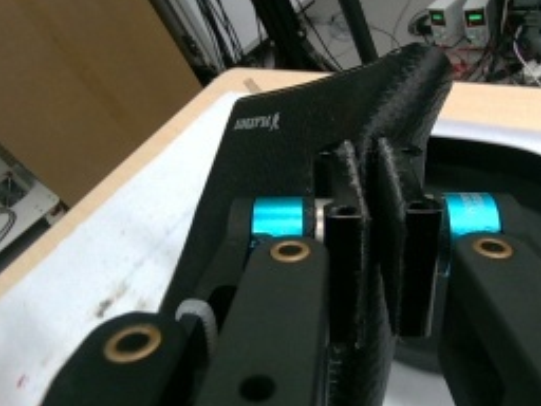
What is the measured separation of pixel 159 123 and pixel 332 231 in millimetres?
1962

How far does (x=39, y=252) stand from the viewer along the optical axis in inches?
21.35

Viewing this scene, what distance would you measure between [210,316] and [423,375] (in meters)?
0.205

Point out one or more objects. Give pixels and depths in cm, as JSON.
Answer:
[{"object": "wallet", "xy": [303, 151], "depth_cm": 12.9}, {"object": "tray", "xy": [535, 191], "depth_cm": 27.8}]

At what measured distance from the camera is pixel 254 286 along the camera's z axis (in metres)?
0.068

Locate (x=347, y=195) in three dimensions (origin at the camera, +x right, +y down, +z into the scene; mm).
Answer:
(16, -2, 93)

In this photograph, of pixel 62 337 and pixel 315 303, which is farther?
pixel 62 337

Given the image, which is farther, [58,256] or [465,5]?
[465,5]

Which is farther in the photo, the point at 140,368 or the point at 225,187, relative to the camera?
the point at 225,187

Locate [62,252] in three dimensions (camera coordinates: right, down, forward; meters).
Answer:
(-0.211, 0.051, 0.499)

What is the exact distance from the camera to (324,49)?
78.58 inches

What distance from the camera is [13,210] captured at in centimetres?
209.6

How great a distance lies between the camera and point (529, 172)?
27.8cm

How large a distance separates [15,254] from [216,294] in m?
2.005

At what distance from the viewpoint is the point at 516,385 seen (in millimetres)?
53

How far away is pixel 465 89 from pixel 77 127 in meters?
1.674

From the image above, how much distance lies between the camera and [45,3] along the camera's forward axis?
161.2 centimetres

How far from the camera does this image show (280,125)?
144mm
